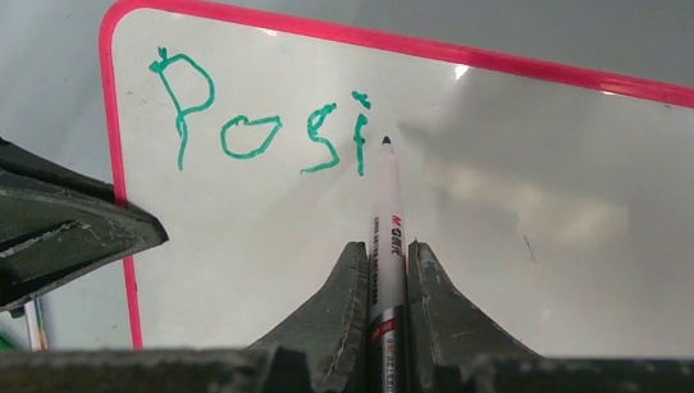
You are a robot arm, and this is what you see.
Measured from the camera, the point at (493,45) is 45 cm away.
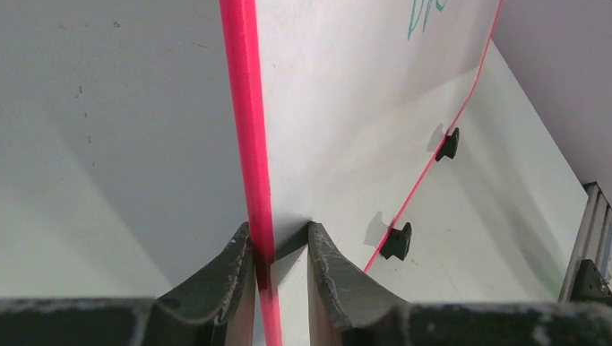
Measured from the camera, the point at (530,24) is 65 cm away.
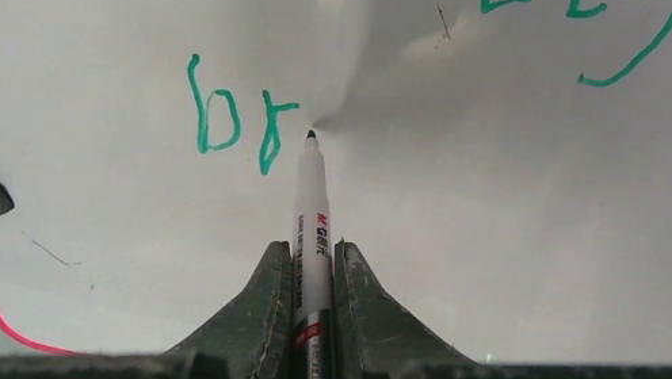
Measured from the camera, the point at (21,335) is 31 cm away.
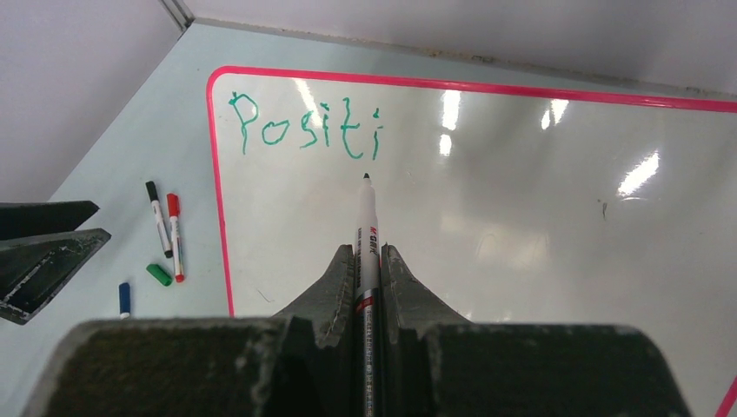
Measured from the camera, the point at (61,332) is 49 cm away.
